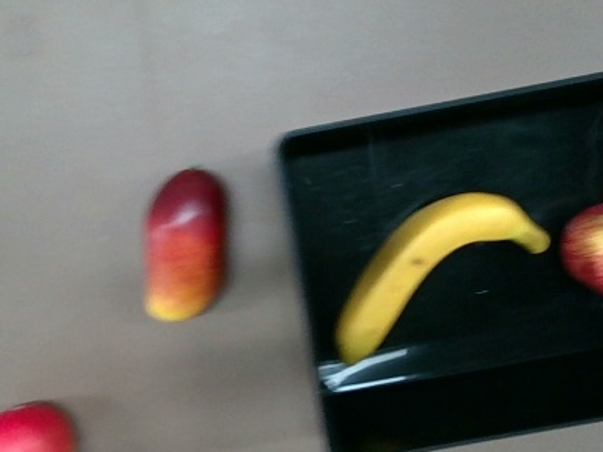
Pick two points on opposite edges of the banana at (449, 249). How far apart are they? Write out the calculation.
Physical span ~ 16.1 cm
Edge pixels: (340, 314), (519, 208)
Apparent span = sqrt((519 - 340)**2 + (314 - 208)**2) = 208 px
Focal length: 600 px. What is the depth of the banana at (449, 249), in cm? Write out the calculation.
Depth = focal length * physical span / apparent span = 600 * 16.1 / 208 = 46.4 cm
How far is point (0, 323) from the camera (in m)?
0.513
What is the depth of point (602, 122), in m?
0.470
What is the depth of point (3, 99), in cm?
46.9
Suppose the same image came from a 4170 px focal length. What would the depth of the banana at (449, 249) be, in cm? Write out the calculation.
Depth = focal length * physical span / apparent span = 4170 * 16.1 / 208 = 322.8 cm
